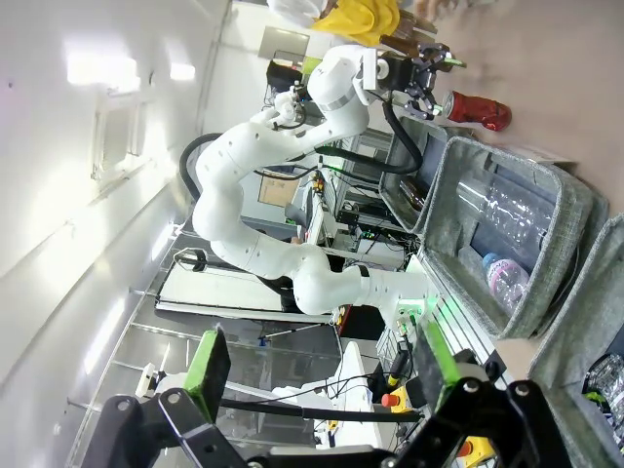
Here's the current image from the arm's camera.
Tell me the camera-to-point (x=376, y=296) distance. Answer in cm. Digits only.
101
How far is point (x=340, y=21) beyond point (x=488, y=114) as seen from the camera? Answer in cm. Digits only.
142
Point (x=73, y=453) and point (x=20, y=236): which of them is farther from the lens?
point (x=73, y=453)
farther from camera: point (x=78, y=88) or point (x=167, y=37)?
point (x=167, y=37)
